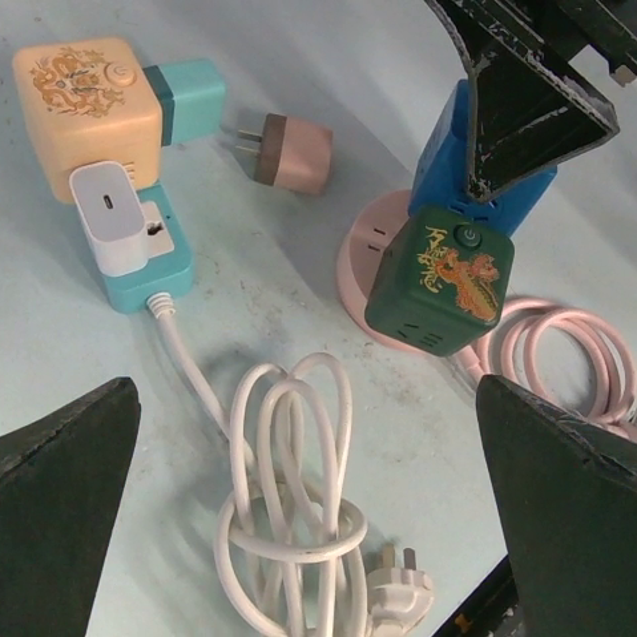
<question>Is the blue cube socket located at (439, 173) positioned to the left of the end effector? Return a boolean.</question>
<answer>false</answer>
<question>quick one: does the white plug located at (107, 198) move right or left to get to the blue cube socket?</question>
<answer>right</answer>
<question>Across the image, toward the teal block located at (189, 85), which way does the blue cube socket need to go? Left or right?</question>
<answer>left</answer>
